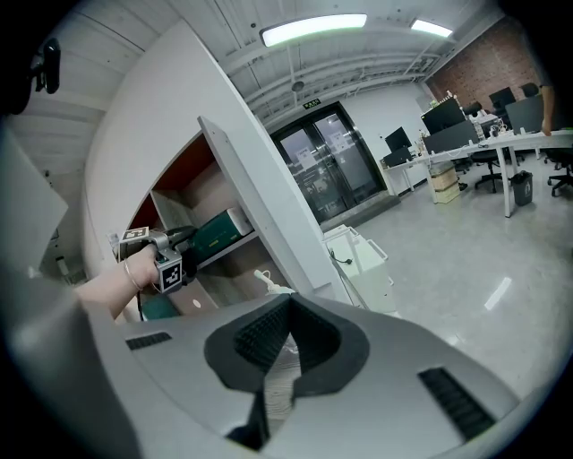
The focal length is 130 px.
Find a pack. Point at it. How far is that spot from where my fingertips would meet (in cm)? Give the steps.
Where the fingertips would meet: pixel (281, 290), depth ≈ 10.7 cm
Pack: pixel (216, 236), depth ≈ 28.7 cm
Ahead = object depth - fingertip depth = 28.7 - 10.7 = 18.0 cm
Right of the fingertips ≈ -16.3 cm
Down from the fingertips ≈ -3.3 cm
Total distance = √(ahead² + right² + down²) = √(18.0² + (-16.3)² + (-3.3)²) = 24.5 cm
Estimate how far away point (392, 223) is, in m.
1.888
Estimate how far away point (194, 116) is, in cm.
34.6
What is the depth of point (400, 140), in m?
1.721
